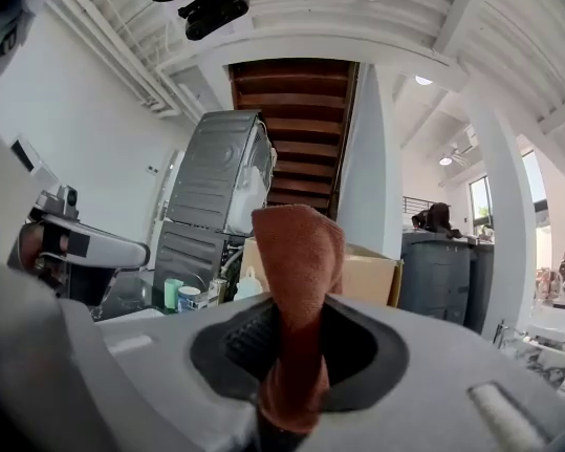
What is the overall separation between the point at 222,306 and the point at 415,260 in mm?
1011

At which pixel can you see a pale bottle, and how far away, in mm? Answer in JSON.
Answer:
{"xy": [245, 286], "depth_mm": 454}

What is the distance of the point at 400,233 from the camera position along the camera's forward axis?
0.630m

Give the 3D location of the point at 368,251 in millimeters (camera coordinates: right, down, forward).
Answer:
(426, 131, 717)

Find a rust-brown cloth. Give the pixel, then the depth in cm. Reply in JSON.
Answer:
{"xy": [298, 265], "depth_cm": 8.8}

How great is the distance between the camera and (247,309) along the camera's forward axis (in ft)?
0.269

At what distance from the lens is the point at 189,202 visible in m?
0.918

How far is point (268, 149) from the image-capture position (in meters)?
1.218

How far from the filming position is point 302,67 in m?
1.152

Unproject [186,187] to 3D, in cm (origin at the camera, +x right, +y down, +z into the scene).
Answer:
(-62.9, -24.1, 93.9)

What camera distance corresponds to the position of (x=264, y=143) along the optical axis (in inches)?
44.11

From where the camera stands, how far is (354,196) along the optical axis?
53.68 inches

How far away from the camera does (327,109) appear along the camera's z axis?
135.3 cm

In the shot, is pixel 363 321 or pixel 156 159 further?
pixel 156 159

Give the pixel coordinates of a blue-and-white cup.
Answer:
[189, 298]

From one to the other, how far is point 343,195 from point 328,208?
0.313 m

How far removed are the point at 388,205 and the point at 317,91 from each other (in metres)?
1.457

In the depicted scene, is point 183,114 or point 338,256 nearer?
point 338,256

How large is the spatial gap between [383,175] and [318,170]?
1.324m

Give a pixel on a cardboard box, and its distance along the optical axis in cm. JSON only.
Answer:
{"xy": [379, 278], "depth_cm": 44.1}

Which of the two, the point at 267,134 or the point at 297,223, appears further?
the point at 267,134
